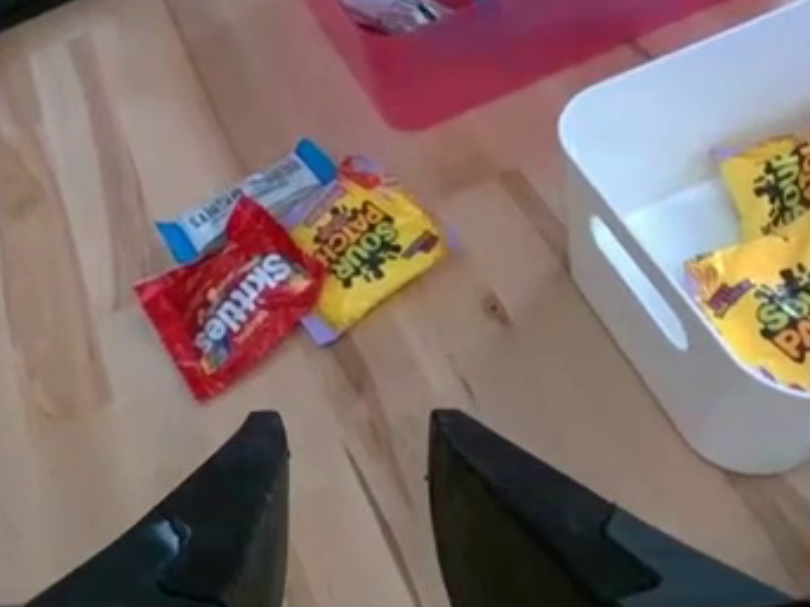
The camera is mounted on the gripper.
Let's figure out how wide the red candy packet @ (229, 302) is.
A) 4cm B) 7cm C) 2cm D) 16cm
=> B)
What distance separates the yellow packet @ (366, 231) from the camera?
A) 35cm B) 20cm
=> A)
